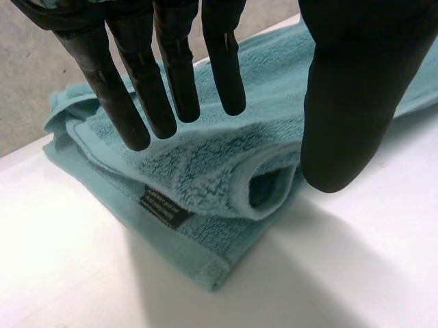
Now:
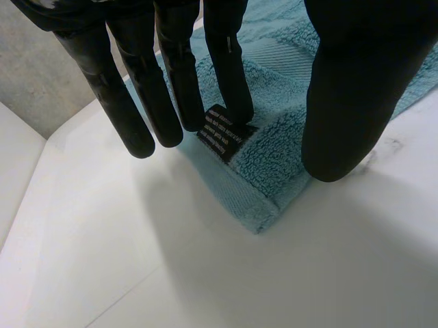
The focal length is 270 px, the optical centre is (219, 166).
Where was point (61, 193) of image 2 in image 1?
out of view
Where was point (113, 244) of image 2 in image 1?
out of view
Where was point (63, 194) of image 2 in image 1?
out of view
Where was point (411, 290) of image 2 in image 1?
out of view
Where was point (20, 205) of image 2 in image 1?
out of view
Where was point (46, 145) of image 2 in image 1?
out of view
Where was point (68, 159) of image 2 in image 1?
out of view
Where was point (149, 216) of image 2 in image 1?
out of view
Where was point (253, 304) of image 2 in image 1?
out of view
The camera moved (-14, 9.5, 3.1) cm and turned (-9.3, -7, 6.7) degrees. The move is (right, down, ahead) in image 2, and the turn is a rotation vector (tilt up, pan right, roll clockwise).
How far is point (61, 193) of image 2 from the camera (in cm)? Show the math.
Match in image 1: out of view, so can't triangulate
Estimated depth ≈ 28.0 cm
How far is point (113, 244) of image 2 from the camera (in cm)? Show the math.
Match in image 1: out of view, so can't triangulate
Estimated depth ≈ 16.5 cm
